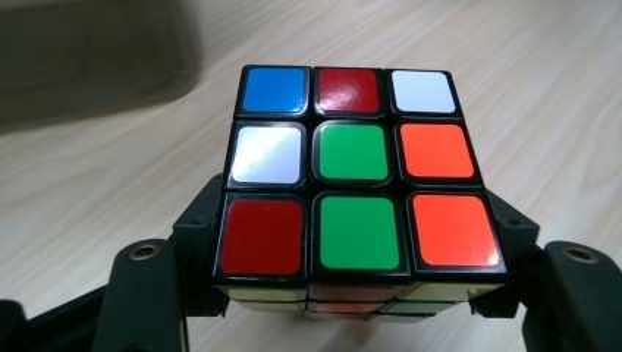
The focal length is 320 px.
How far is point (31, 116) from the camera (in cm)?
17.5
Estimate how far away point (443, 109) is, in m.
0.076
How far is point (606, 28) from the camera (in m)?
0.217
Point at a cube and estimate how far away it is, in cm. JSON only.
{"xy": [352, 172], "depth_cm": 6.7}
